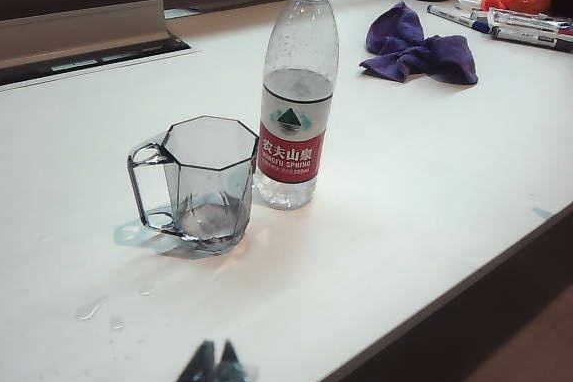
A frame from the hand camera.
Which of the gripper's sides, left or right, faces away from the mug @ (205, 152) from the wrist camera's view?
right
If the image is covered over from the bottom upward, is the mug @ (205, 152) hidden before the bottle @ (300, 64)?
yes
A scanner reads this picture one horizontal line at a time, beginning with the top line. Which of the bottle @ (300, 64) or the mug @ (205, 152) does it reach first?
the bottle
